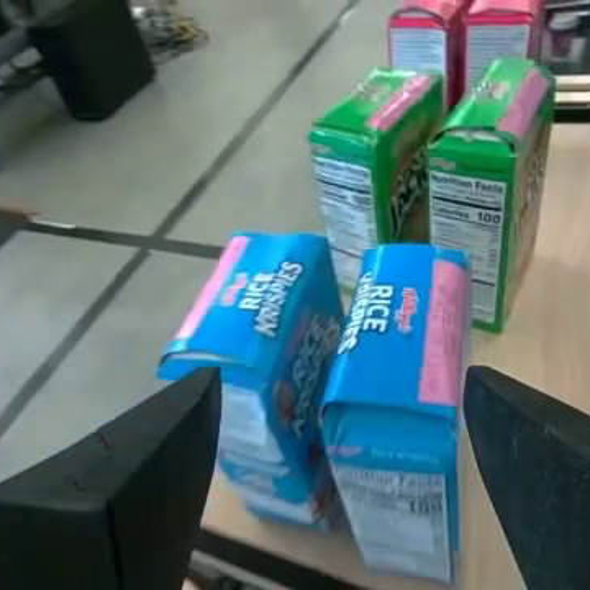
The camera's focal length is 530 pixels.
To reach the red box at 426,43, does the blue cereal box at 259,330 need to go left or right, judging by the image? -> right
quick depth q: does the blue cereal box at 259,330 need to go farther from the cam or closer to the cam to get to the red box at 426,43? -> farther
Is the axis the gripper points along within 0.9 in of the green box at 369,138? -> no
